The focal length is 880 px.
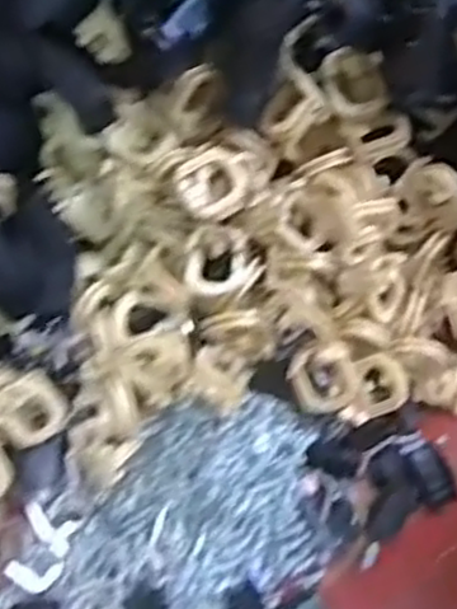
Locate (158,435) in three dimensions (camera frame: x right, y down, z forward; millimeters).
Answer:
(-26, 48, 332)

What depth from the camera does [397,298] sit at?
12.85 inches

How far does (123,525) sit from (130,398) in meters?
0.050

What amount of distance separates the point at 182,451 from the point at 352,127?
0.441 feet

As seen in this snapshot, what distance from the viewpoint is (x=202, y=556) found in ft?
1.047

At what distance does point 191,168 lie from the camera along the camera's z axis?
0.312 m

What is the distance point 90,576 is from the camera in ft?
1.089

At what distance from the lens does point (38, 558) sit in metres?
0.331

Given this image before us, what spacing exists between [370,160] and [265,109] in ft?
0.142

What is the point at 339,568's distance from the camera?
324 mm

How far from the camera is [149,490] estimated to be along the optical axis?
330 mm

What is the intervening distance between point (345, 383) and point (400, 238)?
60mm

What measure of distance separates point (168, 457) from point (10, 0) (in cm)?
17.4

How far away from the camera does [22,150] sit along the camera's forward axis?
35.2 cm

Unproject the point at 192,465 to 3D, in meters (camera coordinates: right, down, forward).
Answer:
(-0.013, 0.058, 0.325)

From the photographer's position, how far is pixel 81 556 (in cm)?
33.4

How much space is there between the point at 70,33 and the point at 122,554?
19.5cm

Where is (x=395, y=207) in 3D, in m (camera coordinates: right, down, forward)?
(0.061, -0.035, 0.318)
